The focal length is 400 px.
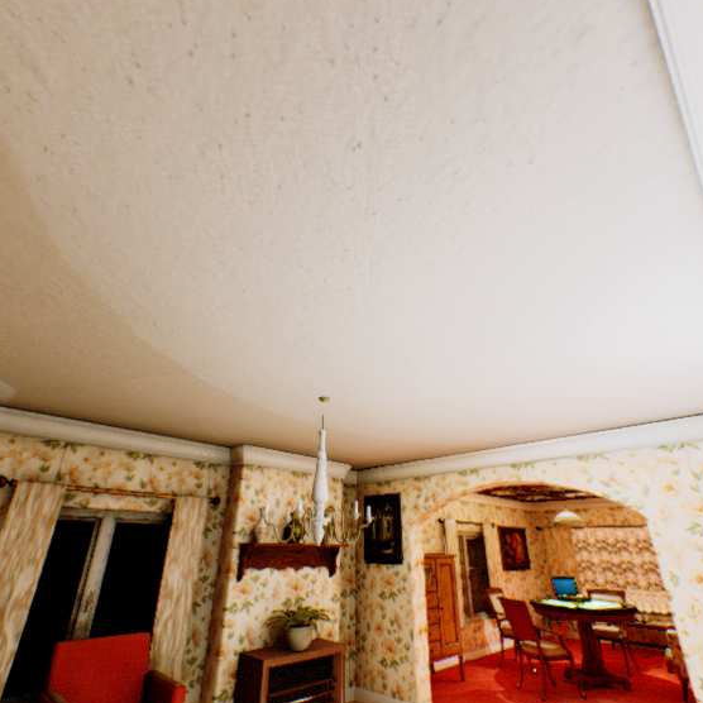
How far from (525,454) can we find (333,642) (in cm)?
336

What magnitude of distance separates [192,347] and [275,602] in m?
3.91

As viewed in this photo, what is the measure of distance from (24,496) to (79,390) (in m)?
1.31

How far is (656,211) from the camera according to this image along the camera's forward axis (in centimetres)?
162

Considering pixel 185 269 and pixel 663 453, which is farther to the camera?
pixel 663 453

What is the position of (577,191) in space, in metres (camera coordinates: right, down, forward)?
(0.86, -0.60, 1.53)

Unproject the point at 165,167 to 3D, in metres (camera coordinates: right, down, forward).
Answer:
(-0.67, -0.66, 1.46)

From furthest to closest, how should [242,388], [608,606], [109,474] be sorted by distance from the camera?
[608,606], [109,474], [242,388]

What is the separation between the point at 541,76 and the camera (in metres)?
1.17

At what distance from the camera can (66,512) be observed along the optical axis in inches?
165

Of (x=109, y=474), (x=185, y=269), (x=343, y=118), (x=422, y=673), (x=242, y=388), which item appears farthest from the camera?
(x=422, y=673)

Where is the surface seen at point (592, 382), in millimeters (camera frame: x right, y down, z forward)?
(1952, 252, 3259)

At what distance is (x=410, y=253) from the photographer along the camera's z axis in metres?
1.87

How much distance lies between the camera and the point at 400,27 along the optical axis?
106 cm

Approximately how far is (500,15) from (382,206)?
69 cm

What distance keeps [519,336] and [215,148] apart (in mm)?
2030

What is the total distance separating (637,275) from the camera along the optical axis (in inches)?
78.3

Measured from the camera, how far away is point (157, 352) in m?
2.85

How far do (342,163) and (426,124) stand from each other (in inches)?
12.3

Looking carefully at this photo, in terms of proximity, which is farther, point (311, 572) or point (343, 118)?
point (311, 572)

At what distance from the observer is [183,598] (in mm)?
4528

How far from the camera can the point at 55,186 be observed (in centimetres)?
155

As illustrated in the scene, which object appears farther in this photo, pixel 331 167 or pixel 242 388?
pixel 242 388
